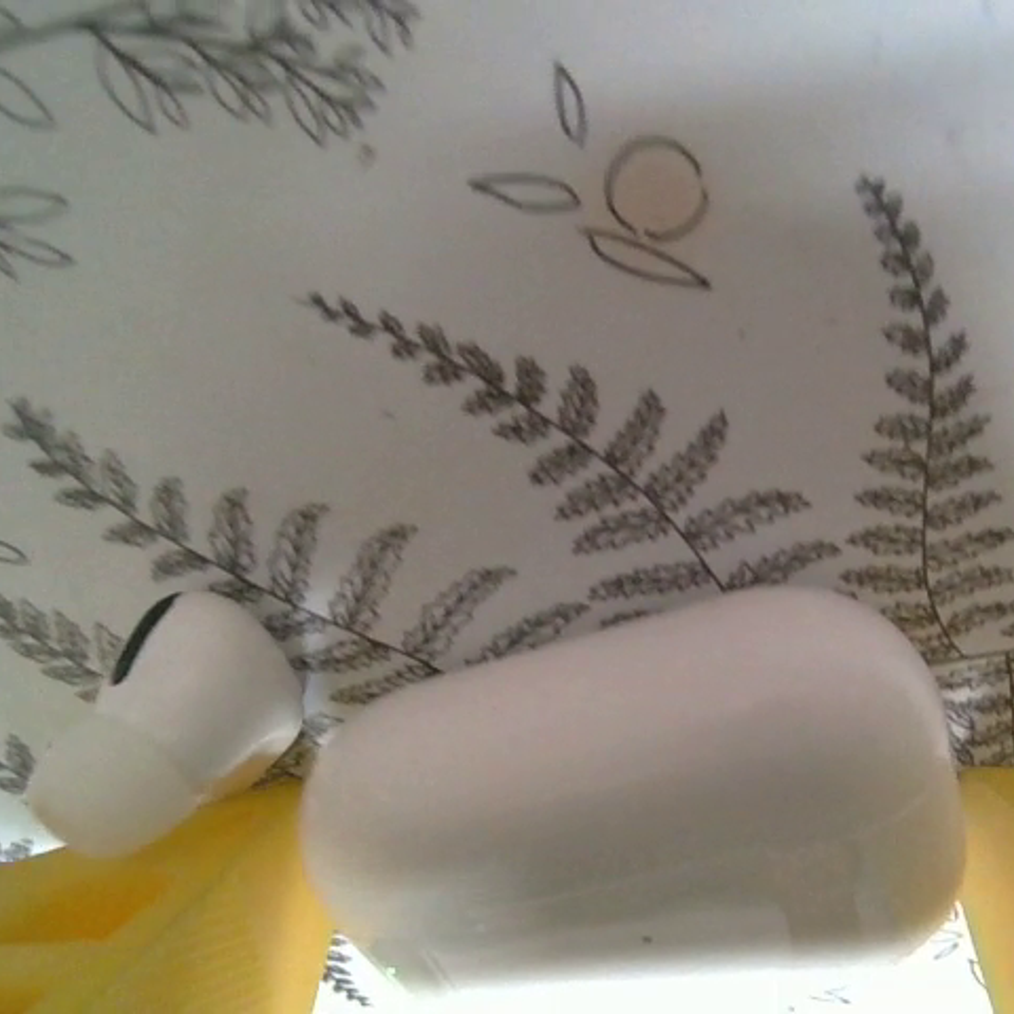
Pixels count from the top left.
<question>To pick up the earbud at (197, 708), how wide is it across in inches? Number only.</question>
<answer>0.6</answer>
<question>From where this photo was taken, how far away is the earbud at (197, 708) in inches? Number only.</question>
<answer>3.0</answer>
